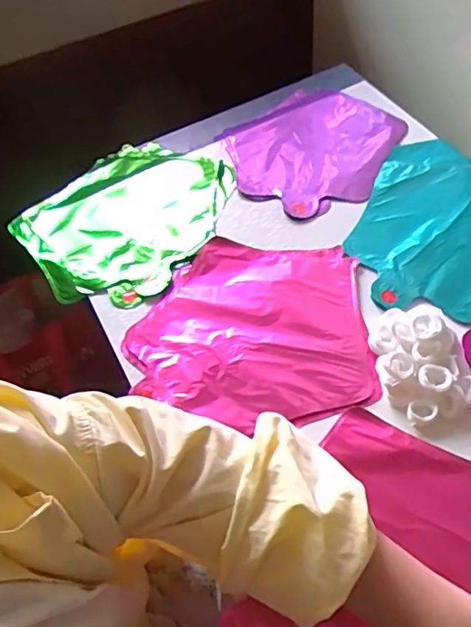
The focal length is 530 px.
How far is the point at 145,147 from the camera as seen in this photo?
0.773m

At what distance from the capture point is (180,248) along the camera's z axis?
2.021 ft

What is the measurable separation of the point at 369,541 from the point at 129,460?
0.484 feet

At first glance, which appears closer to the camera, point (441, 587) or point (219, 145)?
point (441, 587)

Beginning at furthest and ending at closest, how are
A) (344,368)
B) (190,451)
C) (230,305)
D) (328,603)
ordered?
(230,305) → (344,368) → (190,451) → (328,603)

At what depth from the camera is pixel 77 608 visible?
276 mm

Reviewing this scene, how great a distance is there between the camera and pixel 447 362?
0.474 meters

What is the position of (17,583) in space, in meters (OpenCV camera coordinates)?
(-0.103, 0.128, 0.247)

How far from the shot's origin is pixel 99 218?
2.211 feet

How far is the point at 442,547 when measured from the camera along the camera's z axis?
0.405 m

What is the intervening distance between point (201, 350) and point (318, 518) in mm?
261

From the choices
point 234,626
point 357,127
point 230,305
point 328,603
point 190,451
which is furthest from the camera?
point 357,127

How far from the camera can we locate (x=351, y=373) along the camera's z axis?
0.501m

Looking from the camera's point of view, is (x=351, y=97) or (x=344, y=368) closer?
(x=344, y=368)

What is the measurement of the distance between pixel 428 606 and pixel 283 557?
3.62 inches

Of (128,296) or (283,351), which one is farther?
(128,296)

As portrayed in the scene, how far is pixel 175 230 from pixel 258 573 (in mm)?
419

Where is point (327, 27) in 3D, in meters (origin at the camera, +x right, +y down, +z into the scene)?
(0.197, -0.612, 1.147)

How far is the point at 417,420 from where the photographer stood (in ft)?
1.524

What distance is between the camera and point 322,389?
1.617ft

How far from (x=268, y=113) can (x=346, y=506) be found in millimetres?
623

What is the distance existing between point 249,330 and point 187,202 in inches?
8.32

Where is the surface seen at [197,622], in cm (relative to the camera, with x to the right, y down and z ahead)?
(-3.8, 31.2, 52.5)
